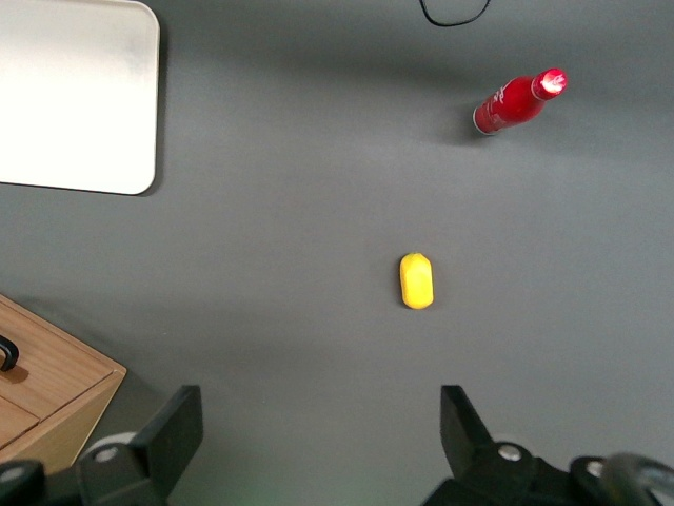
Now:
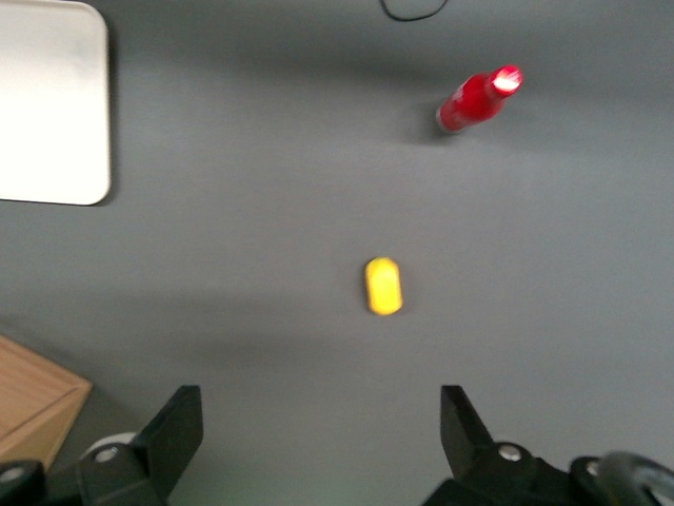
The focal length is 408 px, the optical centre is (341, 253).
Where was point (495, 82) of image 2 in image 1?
[541, 84]
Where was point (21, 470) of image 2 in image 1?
on the gripper
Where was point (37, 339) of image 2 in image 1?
[77, 324]
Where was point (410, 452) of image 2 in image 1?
[435, 447]
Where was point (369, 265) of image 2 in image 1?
[403, 259]
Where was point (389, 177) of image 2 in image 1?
[424, 176]
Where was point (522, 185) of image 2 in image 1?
[553, 186]
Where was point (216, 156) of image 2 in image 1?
[258, 151]
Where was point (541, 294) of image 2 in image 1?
[569, 294]
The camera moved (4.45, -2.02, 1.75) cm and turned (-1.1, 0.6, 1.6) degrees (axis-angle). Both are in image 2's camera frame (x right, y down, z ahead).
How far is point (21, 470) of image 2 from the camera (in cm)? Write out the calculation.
Same point in image 1: it moves with the camera, so can't triangulate
Depth by eye ≈ 9.1 cm
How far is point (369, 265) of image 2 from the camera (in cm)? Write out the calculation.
Same point in image 1: (403, 259)
Lens distortion: small
With the camera's turn undone = (403, 259) rotated by (1.1, -0.6, -1.6) degrees = (399, 249)
Parallax in x = 399 - 369 = 30 px
Pixels from centre = 399 - 341 = 58 px
Depth = (focal length × move right - pixels from centre × move ahead) / parallax = (408 × 4.45 - 58 × 1.75) / 30 = (1815.6 - 101.5) / 30 = 1714.1 / 30 = 57.1 cm
